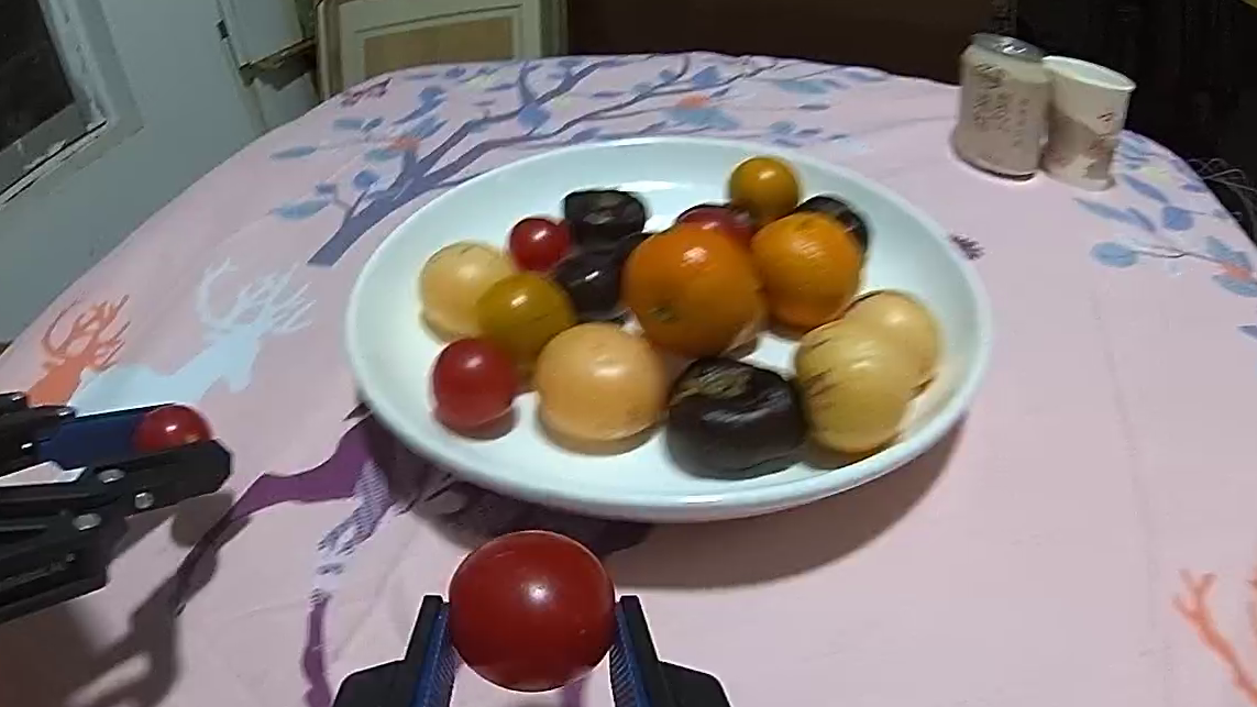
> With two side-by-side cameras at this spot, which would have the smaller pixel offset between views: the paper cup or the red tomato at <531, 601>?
The paper cup.
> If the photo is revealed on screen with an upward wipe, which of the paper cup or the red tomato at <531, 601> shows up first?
The red tomato.
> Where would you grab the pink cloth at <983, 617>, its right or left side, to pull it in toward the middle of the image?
Left.
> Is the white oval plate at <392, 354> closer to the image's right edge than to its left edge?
No.
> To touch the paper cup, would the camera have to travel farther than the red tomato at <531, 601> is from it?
Yes.
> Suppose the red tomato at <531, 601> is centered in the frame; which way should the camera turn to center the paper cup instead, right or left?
Right.
